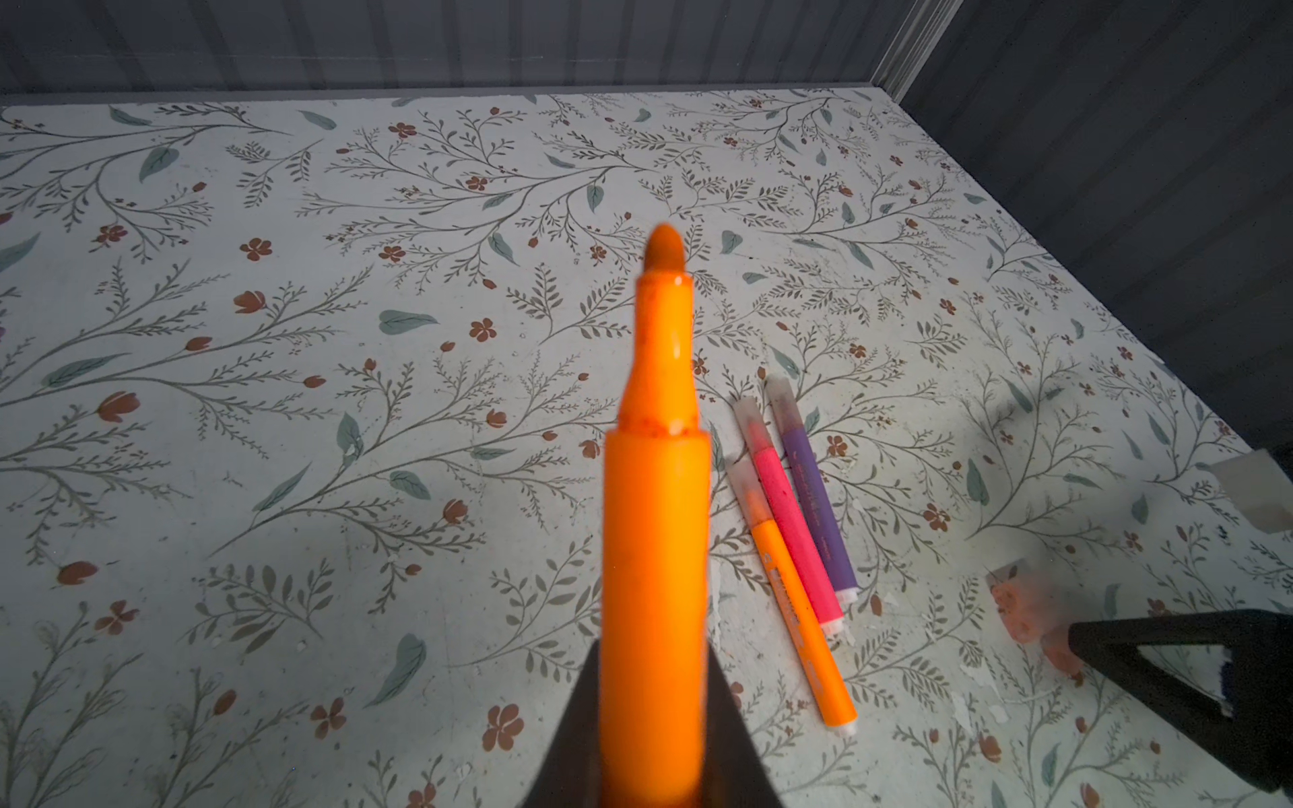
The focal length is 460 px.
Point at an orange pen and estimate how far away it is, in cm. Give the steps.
Pixel: (657, 447)
Edge pixels: (605, 515), (708, 517)
Size in the image = √((708 − 605)² + (517 − 515)²) = 103 px
True size ≈ 1.3 cm
Distance from the camera = focal length × true size ÷ size in the image = 460 × 1.3 ÷ 103 = 5.8 cm
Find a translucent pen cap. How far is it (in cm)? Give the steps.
Pixel: (747, 408)
Edge pixels: (742, 398), (763, 449)
Size in the image = √((763 − 742)² + (449 − 398)²) = 55 px
True size ≈ 3.4 cm
Distance from the camera = focal length × true size ÷ size in the image = 460 × 3.4 ÷ 55 = 28.4 cm
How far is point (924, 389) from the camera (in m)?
0.35
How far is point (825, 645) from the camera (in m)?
0.23
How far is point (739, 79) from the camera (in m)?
0.56
